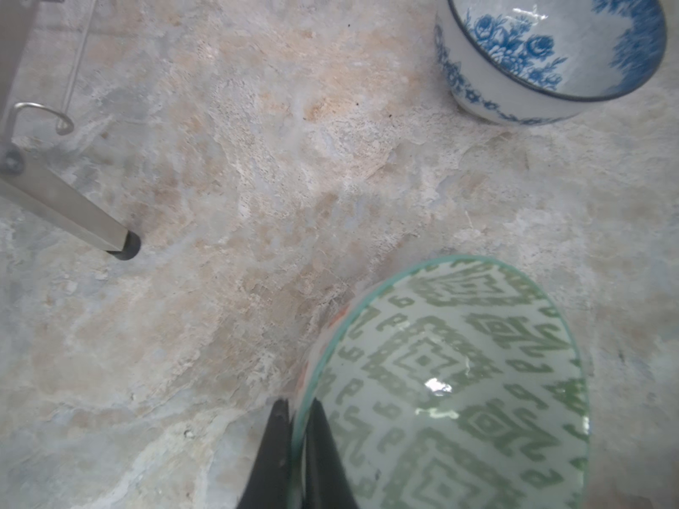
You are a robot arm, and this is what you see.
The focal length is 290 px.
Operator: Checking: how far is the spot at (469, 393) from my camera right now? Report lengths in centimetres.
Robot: 14.1
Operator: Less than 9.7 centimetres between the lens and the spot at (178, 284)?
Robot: Nope.
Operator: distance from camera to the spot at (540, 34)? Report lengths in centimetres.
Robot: 21.5
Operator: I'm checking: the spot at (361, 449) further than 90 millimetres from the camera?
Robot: Yep.
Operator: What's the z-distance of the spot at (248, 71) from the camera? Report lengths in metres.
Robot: 0.189
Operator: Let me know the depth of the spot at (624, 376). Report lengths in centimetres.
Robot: 18.7
